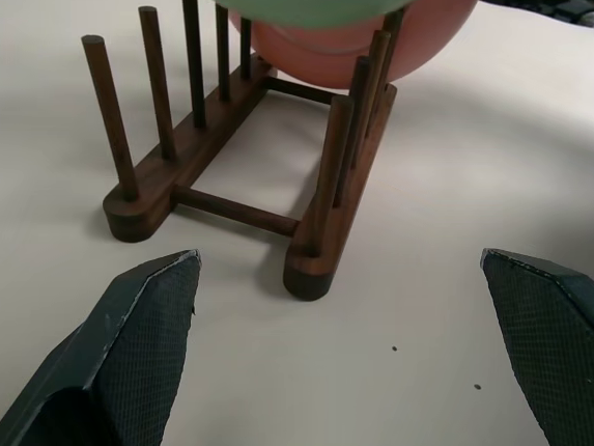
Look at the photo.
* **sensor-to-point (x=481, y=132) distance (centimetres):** 32
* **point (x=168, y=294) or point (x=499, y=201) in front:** point (x=168, y=294)
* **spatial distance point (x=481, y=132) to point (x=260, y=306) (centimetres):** 24
